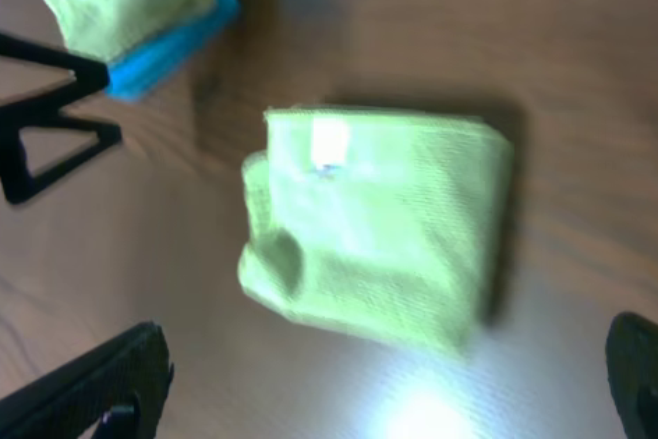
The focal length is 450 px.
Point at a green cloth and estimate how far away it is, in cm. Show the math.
Location: (375, 186)
Edge pixels: (347, 332), (387, 111)
Size in pixels = sqrt((387 - 347)**2 + (332 - 111)**2) = 225 px
Real size ~ 11.5 cm
Distance = focal length * real size / size in pixels = 450 * 11.5 / 225 = 23.0 cm
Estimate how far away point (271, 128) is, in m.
0.274
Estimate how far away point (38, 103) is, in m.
0.208
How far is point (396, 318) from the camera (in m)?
0.217
